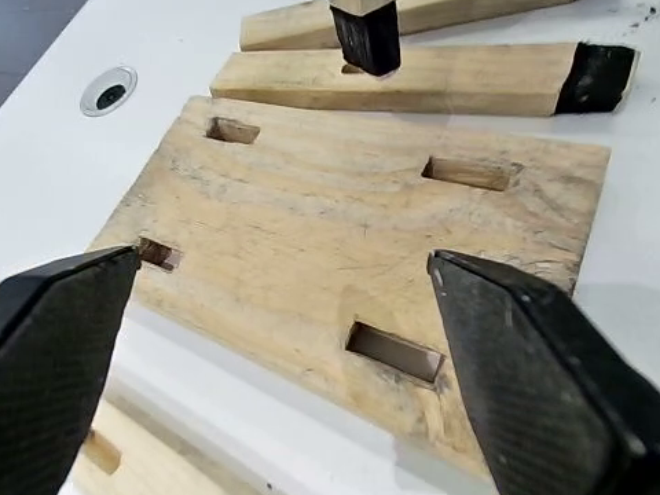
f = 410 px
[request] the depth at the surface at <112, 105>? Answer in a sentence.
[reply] Measured from the camera, the surface at <112, 105> is 13.3 in away.
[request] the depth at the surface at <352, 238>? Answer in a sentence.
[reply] Measured from the camera, the surface at <352, 238> is 7.6 in away.
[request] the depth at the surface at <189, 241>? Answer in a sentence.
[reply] Measured from the camera, the surface at <189, 241> is 8.6 in away.
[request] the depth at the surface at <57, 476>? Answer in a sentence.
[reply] Measured from the camera, the surface at <57, 476> is 2.6 in away.
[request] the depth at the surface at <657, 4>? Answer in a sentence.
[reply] Measured from the camera, the surface at <657, 4> is 9.6 in away.
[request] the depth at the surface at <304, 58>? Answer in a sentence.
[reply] Measured from the camera, the surface at <304, 58> is 10.6 in away.
